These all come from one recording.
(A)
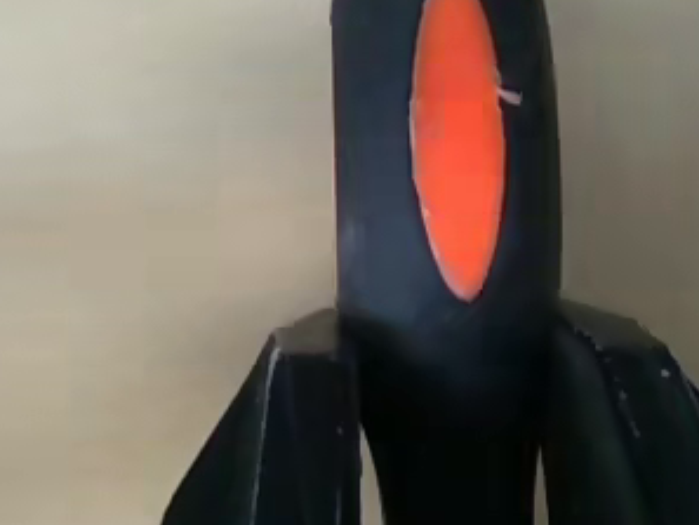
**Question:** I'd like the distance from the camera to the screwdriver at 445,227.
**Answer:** Roughly 8.7 cm.

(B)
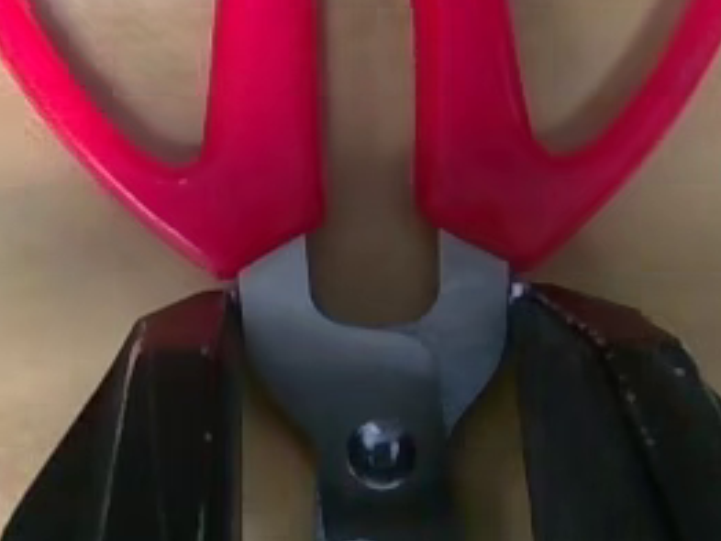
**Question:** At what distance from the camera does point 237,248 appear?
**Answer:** Roughly 10.3 cm.

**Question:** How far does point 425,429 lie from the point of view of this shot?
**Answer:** Roughly 10.1 cm.

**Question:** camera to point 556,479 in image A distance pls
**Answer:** Roughly 8.9 cm.

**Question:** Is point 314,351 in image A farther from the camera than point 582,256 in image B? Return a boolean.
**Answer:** False

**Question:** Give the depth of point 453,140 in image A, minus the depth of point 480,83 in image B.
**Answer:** -2.0 cm.

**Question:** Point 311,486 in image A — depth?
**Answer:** Roughly 7.0 cm.

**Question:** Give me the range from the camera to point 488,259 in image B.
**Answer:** Roughly 10.5 cm.

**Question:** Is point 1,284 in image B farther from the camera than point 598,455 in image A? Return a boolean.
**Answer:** True

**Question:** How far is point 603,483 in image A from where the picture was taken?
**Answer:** Roughly 7.6 cm.

